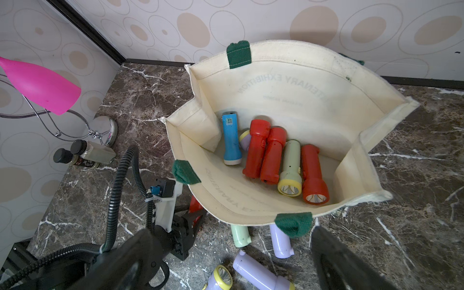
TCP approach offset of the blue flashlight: 29.5 cm
